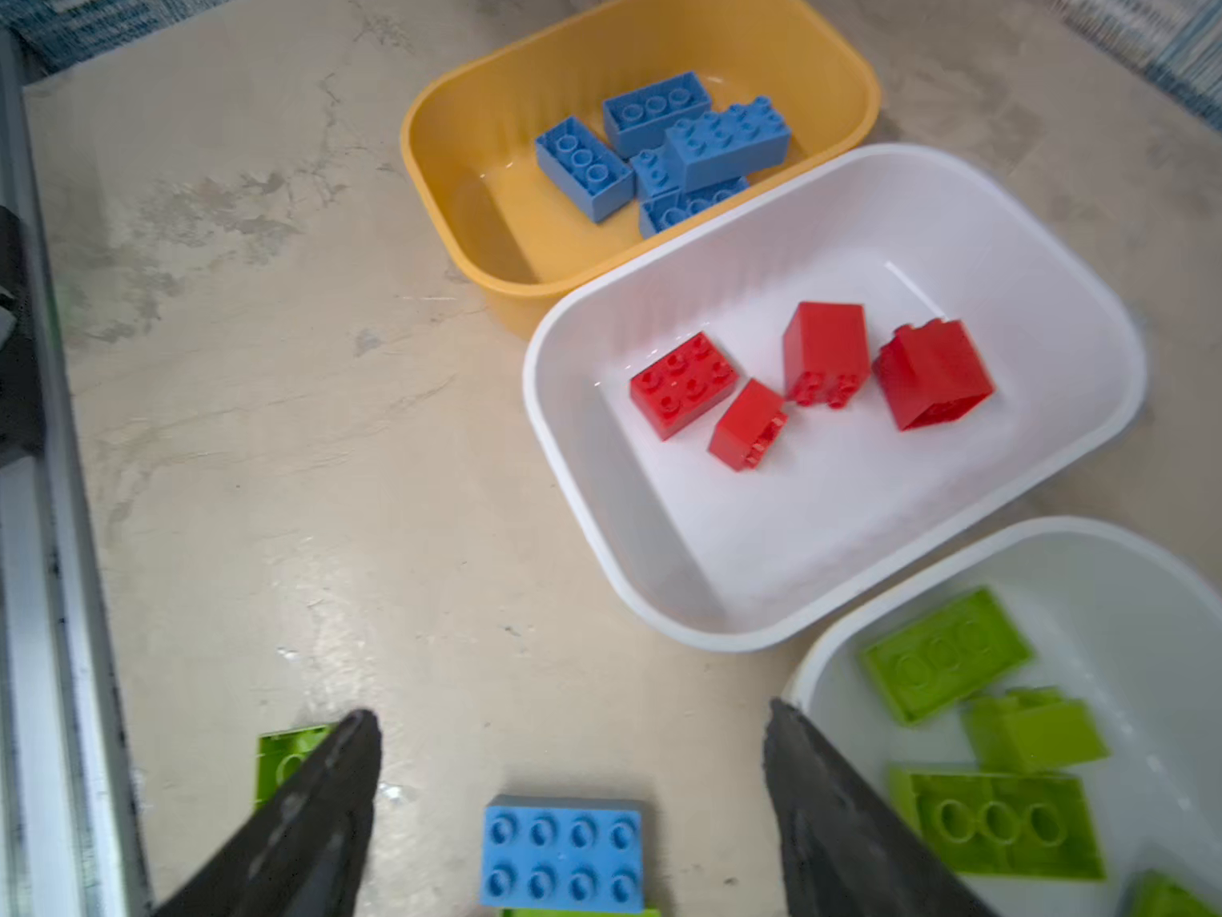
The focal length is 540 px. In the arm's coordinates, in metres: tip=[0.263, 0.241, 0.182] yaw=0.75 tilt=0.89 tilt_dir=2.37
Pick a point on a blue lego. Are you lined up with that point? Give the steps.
Blue lego: at (558, 847)
Spot straight below the gripper: (591, 716)
Offset right in the picture ≈ -0.013 m
Offset up in the picture ≈ -0.044 m
Picture right, in the arm's axes = (cos(yaw), sin(yaw)) = (cos(0.75), sin(0.75)) = (0.732, 0.682)
Picture up, in the arm's axes = (-sin(yaw), cos(yaw)) = (-0.682, 0.732)
Move = offset right · picture right + offset up · picture up = -0.013 · (0.732, 0.682) + (-0.044) · (-0.682, 0.732) = (0.020, -0.041) m
Goal = tip + move = (0.263, 0.241) + (0.020, -0.041) = (0.283, 0.200) m
Length of the move = √(0.020² + (-0.041)²) = 0.046 m
Lined up (within 0.02 m)? 0.046 ≥ 0.02, so no
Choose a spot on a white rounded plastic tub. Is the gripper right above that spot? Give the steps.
White rounded plastic tub: at (734, 557)
Spot straight below the gripper: (591, 716)
Offset right in the picture ≈ 0.072 m
Offset up in the picture ≈ 0.066 m
Picture right, in the arm's axes = (cos(yaw), sin(yaw)) = (cos(0.75), sin(0.75)) = (0.732, 0.682)
Picture up, in the arm's axes = (-sin(yaw), cos(yaw)) = (-0.682, 0.732)
Move = offset right · picture right + offset up · picture up = 0.072 · (0.732, 0.682) + 0.066 · (-0.682, 0.732) = (0.008, 0.097) m
Goal = tip + move = (0.263, 0.241) + (0.008, 0.097) = (0.271, 0.338) m
Length of the move = √(0.008² + 0.097²) = 0.097 m
Lined up (within 0.02 m)? 0.097 ≥ 0.02, so no
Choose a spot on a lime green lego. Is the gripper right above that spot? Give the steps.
Lime green lego: at (953, 650)
Spot straight below the gripper: (591, 716)
Offset right in the picture ≈ 0.156 m
Offset up in the picture ≈ 0.023 m
Picture right, in the arm's axes = (cos(yaw), sin(yaw)) = (cos(0.75), sin(0.75)) = (0.732, 0.682)
Picture up, in the arm's axes = (-sin(yaw), cos(yaw)) = (-0.682, 0.732)
Move = offset right · picture right + offset up · picture up = 0.156 · (0.732, 0.682) + 0.023 · (-0.682, 0.732) = (0.099, 0.123) m
Goal = tip + move = (0.263, 0.241) + (0.099, 0.123) = (0.362, 0.364) m
Length of the move = √(0.099² + 0.123²) = 0.158 m
Lined up (within 0.02 m)? 0.158 ≥ 0.02, so no
